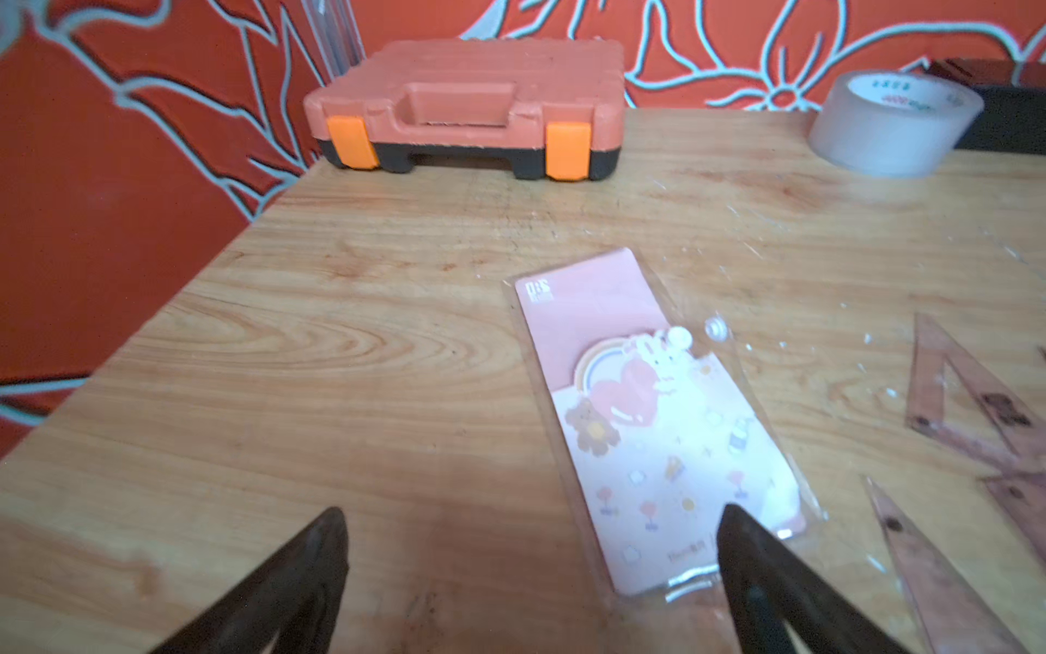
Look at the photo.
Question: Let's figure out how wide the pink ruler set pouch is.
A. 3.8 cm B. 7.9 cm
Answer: B

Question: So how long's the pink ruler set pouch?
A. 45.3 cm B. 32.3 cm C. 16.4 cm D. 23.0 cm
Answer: C

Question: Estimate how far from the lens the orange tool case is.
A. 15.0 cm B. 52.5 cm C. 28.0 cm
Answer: C

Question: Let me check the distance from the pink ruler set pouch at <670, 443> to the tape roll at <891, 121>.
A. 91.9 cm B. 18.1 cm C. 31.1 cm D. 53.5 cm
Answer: C

